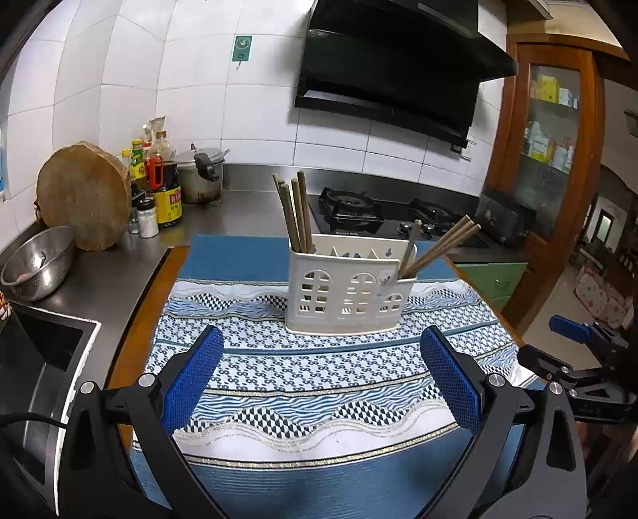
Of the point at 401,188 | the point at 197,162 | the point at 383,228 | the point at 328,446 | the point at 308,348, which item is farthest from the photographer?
the point at 401,188

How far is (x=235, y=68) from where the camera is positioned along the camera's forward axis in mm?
746

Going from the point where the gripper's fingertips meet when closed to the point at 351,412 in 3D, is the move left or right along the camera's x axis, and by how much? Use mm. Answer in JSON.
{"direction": "right", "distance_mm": 39}

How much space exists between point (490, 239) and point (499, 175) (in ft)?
1.73

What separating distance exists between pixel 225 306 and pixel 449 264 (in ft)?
1.93

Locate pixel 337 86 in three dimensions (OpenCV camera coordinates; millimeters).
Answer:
(64, -698, 824)

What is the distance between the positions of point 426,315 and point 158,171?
2.547ft

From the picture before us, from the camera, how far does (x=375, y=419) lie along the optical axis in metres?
0.26

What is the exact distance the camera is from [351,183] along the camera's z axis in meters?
1.10

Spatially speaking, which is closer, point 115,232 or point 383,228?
point 115,232

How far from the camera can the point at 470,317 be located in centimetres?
43.8

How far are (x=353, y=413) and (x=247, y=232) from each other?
0.56m

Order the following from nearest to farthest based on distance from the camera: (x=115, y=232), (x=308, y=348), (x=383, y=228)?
(x=308, y=348) < (x=115, y=232) < (x=383, y=228)

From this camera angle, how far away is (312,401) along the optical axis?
0.912 ft

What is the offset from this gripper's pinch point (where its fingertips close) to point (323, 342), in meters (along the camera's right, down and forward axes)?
(0.003, 0.094, 0.231)

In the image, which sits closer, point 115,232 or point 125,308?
point 125,308

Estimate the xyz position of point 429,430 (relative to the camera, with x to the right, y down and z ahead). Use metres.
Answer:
(0.143, 0.229, 0.243)

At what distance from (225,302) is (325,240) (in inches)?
8.17

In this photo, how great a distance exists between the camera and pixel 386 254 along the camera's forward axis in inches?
15.26

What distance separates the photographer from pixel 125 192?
0.43 metres

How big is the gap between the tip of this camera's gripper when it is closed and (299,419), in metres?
0.20

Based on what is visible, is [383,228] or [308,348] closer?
[308,348]

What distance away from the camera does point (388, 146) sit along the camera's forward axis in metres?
1.06

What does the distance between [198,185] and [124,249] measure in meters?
0.36

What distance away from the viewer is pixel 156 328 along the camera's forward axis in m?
0.32

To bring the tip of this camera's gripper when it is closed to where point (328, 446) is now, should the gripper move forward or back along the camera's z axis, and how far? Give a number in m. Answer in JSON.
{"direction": "forward", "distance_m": 0.094}

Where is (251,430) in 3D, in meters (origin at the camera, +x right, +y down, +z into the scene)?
(-0.082, 0.201, 0.228)
